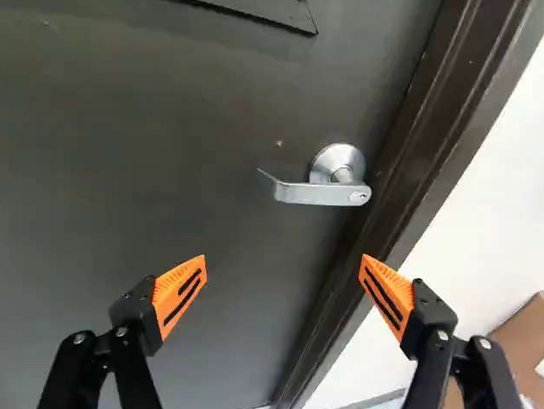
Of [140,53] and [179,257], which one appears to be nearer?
[140,53]

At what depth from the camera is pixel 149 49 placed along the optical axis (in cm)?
19.4

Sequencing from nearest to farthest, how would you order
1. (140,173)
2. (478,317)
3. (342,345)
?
(140,173), (342,345), (478,317)

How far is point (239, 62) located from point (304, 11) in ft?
0.254

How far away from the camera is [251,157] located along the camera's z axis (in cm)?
25.5

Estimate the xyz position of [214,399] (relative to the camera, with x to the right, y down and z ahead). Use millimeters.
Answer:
(-177, 593, 595)

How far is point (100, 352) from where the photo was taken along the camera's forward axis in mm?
99

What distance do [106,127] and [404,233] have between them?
358mm

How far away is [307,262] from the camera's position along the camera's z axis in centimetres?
36.9

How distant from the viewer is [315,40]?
21.5 cm

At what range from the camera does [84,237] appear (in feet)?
0.841

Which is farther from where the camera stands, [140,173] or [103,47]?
[140,173]

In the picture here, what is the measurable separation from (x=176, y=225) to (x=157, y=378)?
43.9cm

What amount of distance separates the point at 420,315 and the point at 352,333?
0.338 meters

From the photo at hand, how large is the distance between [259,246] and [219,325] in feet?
0.701

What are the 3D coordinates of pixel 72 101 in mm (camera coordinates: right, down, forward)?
(-185, -95, 195)

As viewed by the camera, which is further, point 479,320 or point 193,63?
point 479,320

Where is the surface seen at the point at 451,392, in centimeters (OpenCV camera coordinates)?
(72.0, 75.3, 73.7)

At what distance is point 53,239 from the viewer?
0.817 feet

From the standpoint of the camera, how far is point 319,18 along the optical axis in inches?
8.08

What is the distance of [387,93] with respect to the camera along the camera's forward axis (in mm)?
254

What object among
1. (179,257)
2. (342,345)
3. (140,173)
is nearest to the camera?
(140,173)

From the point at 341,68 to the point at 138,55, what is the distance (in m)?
0.204
